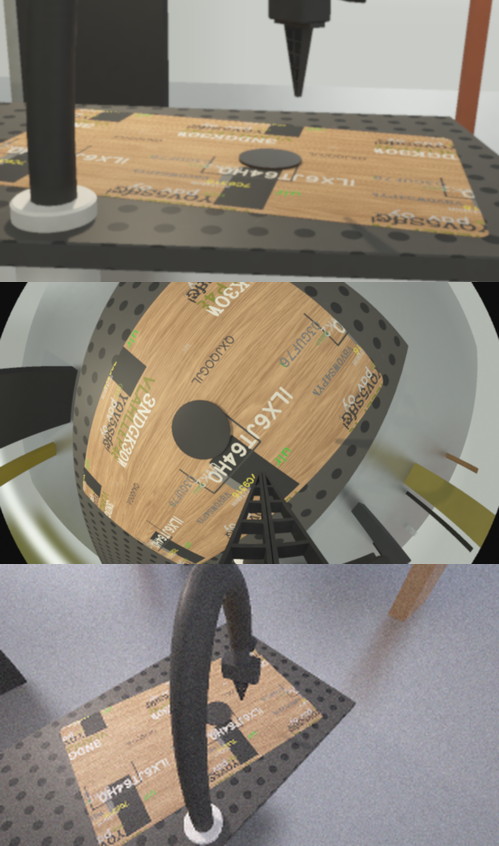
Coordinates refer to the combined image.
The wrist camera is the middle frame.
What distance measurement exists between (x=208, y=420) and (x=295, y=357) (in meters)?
0.152

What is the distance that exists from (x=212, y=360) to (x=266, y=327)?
3.54 inches

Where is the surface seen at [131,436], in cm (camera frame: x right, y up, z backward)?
(-20.6, -2.4, -23.4)

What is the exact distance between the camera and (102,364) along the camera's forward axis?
0.204 metres

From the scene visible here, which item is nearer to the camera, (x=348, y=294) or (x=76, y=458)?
(x=348, y=294)

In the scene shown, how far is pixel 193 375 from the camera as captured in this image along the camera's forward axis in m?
0.216

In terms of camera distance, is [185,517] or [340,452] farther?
[185,517]

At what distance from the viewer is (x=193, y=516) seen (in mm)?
271

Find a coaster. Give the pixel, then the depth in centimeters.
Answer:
(201, 430), 22.9 centimeters

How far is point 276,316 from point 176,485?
1.044 feet

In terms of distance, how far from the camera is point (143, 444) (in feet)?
0.778

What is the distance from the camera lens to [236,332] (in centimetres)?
20.4

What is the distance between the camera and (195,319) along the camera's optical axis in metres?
0.197

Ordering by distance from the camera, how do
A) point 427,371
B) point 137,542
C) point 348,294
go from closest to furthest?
point 348,294
point 137,542
point 427,371

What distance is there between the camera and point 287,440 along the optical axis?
0.786 ft

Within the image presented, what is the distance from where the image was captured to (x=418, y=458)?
112.8 centimetres

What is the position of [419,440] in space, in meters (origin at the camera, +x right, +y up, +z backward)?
(1.855, -0.189, -1.078)

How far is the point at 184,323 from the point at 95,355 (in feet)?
0.682
